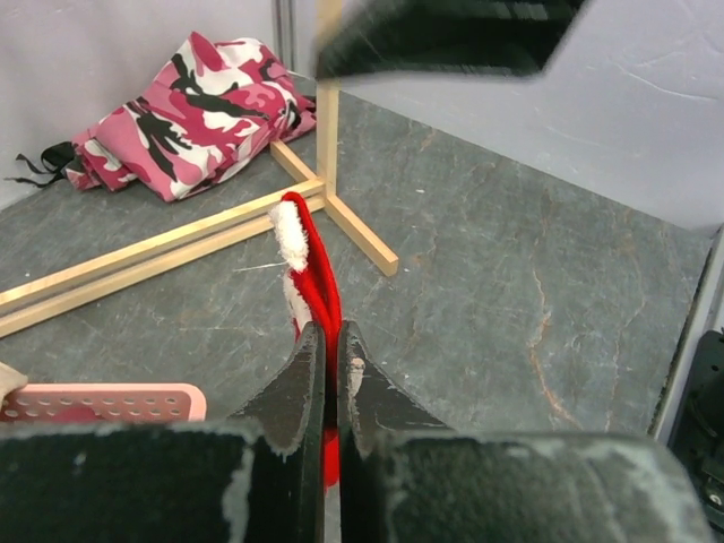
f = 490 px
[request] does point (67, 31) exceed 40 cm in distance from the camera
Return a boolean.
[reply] True
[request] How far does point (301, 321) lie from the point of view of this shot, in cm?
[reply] ~14.9 cm.
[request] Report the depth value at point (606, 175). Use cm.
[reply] ~68.2 cm.
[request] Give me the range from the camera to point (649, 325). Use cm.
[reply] ~51.0 cm.
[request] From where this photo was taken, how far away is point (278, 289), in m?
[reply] ~0.511 m.
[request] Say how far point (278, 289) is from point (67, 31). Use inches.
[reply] ~16.3 in.
